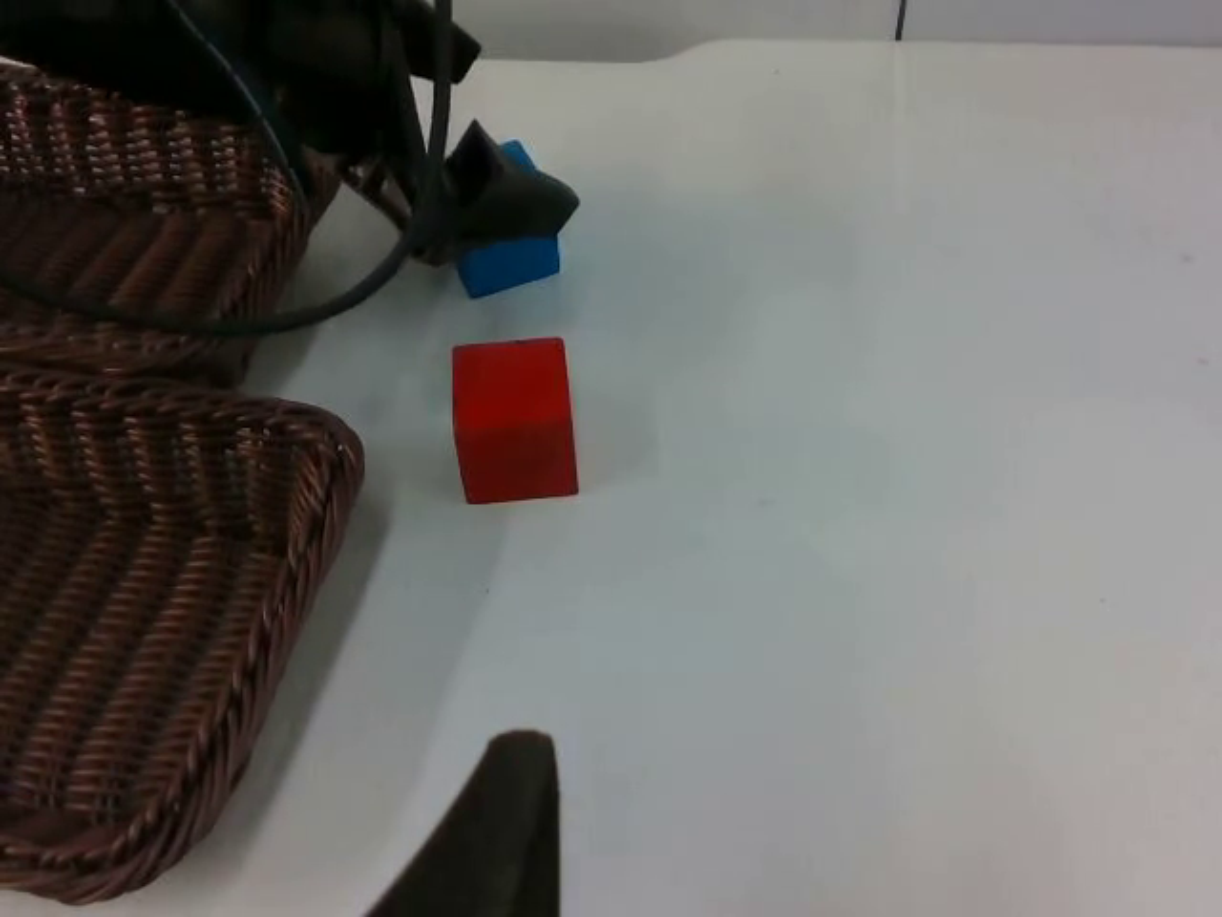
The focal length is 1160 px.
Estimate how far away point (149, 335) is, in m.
0.527
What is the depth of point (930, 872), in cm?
38.7
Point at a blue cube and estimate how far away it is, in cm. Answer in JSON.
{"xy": [508, 264], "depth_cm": 57.5}
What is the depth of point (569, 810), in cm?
40.6
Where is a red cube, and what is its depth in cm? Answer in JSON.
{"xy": [512, 419], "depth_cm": 46.2}
